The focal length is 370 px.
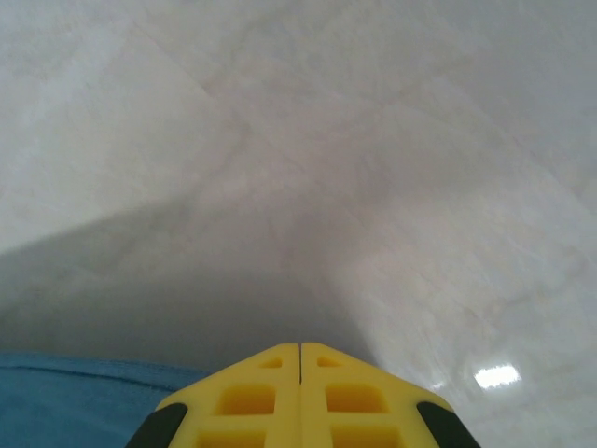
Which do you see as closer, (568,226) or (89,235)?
(568,226)

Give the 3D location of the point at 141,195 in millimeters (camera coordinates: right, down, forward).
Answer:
(-62, -12, 149)

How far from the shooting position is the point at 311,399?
0.210 feet

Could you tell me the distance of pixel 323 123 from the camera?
13.5cm

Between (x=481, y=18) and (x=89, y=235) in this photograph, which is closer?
(x=481, y=18)

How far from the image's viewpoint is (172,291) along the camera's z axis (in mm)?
153

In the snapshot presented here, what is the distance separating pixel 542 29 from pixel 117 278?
185 mm

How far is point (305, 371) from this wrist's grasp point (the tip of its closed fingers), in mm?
19

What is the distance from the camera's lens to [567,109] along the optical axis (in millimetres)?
123

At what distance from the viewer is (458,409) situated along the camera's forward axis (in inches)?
5.61

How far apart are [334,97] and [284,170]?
1.26 inches

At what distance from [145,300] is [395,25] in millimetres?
145

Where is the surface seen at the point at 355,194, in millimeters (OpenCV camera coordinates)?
(23, -11, 137)

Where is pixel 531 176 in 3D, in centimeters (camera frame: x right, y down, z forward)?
(8.3, -1.7, 12.8)

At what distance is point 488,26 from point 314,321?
12.3 cm

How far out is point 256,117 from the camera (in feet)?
0.454

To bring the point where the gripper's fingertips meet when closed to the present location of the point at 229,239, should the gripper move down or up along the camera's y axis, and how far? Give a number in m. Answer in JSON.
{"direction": "up", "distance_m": 0.029}

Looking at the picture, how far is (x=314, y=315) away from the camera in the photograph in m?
0.146

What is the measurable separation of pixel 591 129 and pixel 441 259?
0.066m

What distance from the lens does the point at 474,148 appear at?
129mm

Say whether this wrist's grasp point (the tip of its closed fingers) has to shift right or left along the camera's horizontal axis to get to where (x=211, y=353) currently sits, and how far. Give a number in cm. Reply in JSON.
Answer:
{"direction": "left", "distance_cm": 3.6}

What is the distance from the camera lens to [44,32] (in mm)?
146

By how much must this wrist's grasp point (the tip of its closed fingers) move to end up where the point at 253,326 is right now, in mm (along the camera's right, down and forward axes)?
(-18, 6, 57)

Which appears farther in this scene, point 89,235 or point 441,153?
point 89,235
